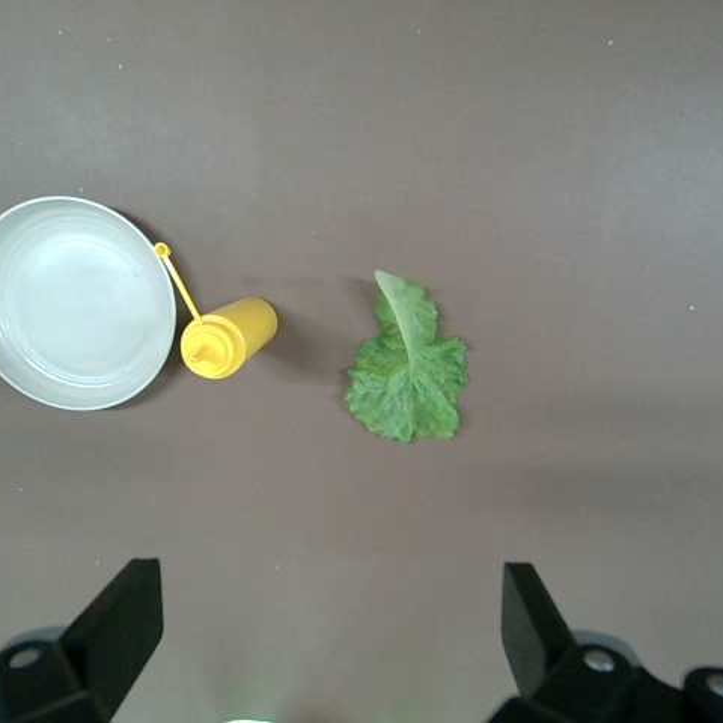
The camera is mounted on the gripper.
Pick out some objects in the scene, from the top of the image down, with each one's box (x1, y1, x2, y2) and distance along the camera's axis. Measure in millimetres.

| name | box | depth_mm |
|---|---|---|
| yellow plastic bottle | [154, 243, 277, 380] | 412 |
| green lettuce leaf | [345, 271, 468, 443] | 547 |

